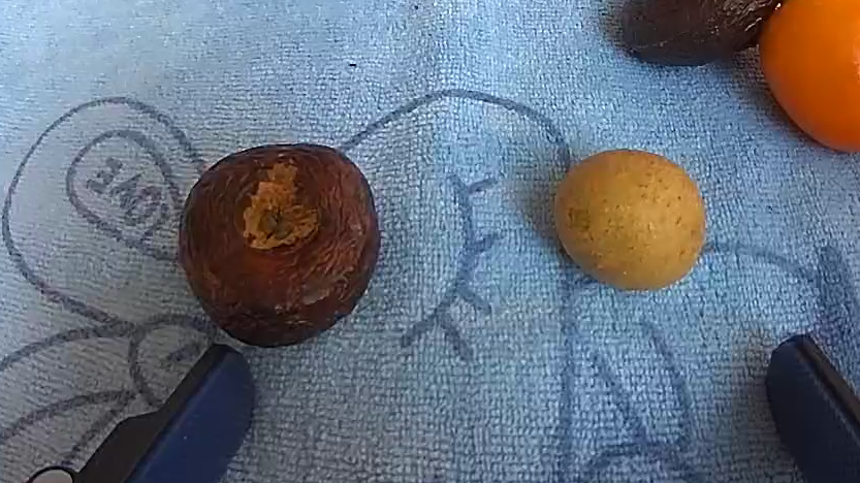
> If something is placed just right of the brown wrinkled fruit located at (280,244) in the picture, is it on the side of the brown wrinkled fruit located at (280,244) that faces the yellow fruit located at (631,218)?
yes
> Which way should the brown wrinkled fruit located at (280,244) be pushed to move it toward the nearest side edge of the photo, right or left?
left
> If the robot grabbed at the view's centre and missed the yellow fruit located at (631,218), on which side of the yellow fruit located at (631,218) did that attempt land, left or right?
left
